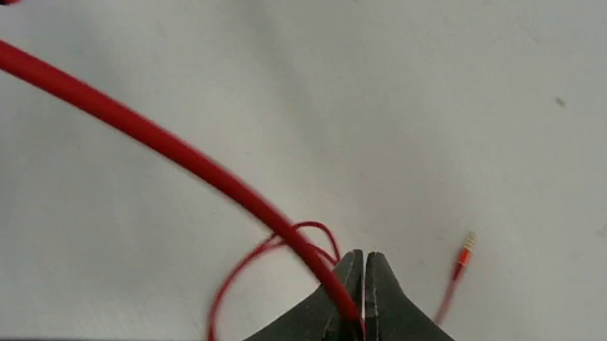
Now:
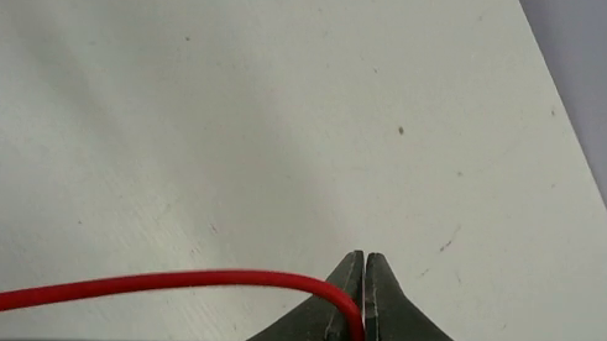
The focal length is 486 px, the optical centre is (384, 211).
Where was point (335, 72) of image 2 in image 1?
[495, 38]
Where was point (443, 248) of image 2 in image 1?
[599, 232]
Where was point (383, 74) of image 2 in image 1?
[545, 44]
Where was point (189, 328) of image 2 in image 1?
hidden
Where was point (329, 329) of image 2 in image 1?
on the gripper
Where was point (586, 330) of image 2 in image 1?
out of view
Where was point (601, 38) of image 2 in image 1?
out of view
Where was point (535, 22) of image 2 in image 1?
out of view
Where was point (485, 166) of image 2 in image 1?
out of view
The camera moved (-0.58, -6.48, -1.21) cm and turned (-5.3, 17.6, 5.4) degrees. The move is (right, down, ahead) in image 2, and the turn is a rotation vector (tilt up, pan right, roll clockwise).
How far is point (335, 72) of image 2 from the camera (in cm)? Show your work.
Match in image 1: (495, 38)
Lens distortion: small
Corrected for the turn = (495, 38) rotated by (5.3, -17.6, -5.4) degrees = (326, -14)
Shift in y = -14 - 72 = -86 px
Pixels from centre = -14 - 211 = -225 px
Depth = (focal length * move down - pixels from centre * move ahead) / shift = (486 * (-6.48) - (-225) * (-1.21)) / (-86) = (-3149.28 - 272.25) / (-86) = -3421.53 / (-86) = 39.8 cm
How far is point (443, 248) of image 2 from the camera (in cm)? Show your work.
Match in image 1: (599, 232)
Lens distortion: small
Corrected for the turn = (599, 232) rotated by (5.3, -17.6, -5.4) degrees = (437, 175)
Shift in y = 175 - 248 = -73 px
Pixels from centre = 175 - 211 = -36 px
Depth = (focal length * move down - pixels from centre * move ahead) / shift = (486 * (-6.48) - (-36) * (-1.21)) / (-73) = (-3149.28 - 43.56) / (-73) = -3192.84 / (-73) = 43.7 cm
